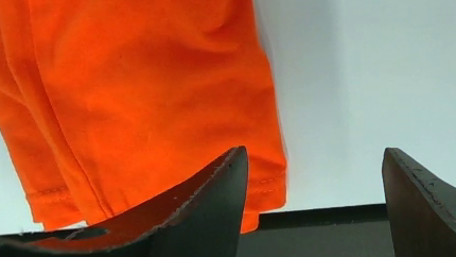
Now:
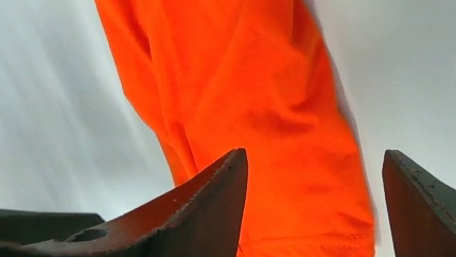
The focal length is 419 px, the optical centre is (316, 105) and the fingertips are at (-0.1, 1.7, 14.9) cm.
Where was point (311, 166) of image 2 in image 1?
[223, 102]
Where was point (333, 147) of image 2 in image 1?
[251, 80]
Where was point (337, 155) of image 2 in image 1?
[252, 90]
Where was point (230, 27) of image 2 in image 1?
out of view
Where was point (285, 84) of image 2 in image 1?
[200, 5]
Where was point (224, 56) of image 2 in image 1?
out of view
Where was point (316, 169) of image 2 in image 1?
[229, 105]
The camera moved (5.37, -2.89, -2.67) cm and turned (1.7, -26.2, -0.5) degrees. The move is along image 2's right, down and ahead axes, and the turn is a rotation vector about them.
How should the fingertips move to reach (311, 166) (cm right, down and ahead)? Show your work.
Match in image 1: (223, 102)
Lens distortion: small
Without the rotation = (223, 102) rotated by (-1.7, 26.2, 0.5) degrees = (418, 115)
Parallax in x = 418 - 311 = 107 px
Pixels from centre = 418 - 316 = 102 px
Depth = (focal length × move right - pixels from centre × move ahead) / parallax = (419 × 5.37 - 102 × (-2.67)) / 107 = (2250.03 - (-272.34)) / 107 = 2522.37 / 107 = 23.6 cm
Right of the camera = (x - centre x) × depth / focal length = (311 - 316) × 23.6 / 419 = -0.3 cm
Down from the camera = (y - centre y) × depth / focal length = (166 - 105) × 23.6 / 419 = 3.4 cm
From the fingertips = (right, down, depth) - fingertips = (-0.3, 3.4, 23.6) - (-0.1, 1.7, 14.9) = (-0.2, 1.7, 8.7) cm
Is that point where the fingertips would close? no
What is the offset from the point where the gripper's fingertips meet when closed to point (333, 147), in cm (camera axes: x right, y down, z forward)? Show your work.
Match in image 1: (251, 80)
Lens distortion: small
Without the rotation = (251, 80) rotated by (-1.7, 26.2, 0.5) degrees = (447, 92)
Parallax in x = 447 - 333 = 114 px
Pixels from centre = 447 - 316 = 131 px
Depth = (focal length × move right - pixels from centre × move ahead) / parallax = (419 × 5.37 - 131 × (-2.67)) / 114 = (2250.03 - (-349.77)) / 114 = 2599.8 / 114 = 22.8 cm
Right of the camera = (x - centre x) × depth / focal length = (333 - 316) × 22.8 / 419 = 0.9 cm
Down from the camera = (y - centre y) × depth / focal length = (147 - 105) × 22.8 / 419 = 2.3 cm
From the fingertips = (right, down, depth) - fingertips = (0.9, 2.3, 22.8) - (-0.1, 1.7, 14.9) = (1.0, 0.6, 7.9) cm
Is that point where the fingertips would close? no
